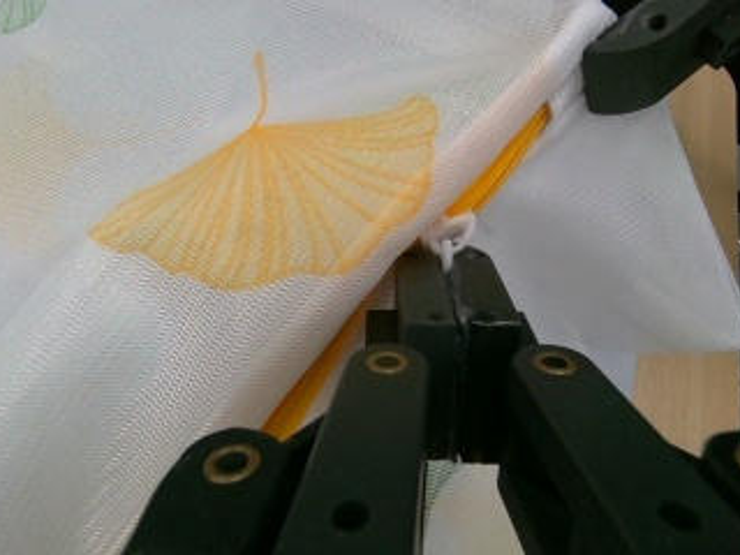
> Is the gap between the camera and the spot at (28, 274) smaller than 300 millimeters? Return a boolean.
True
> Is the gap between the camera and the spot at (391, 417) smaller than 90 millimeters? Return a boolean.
True
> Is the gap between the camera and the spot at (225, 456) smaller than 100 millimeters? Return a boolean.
True
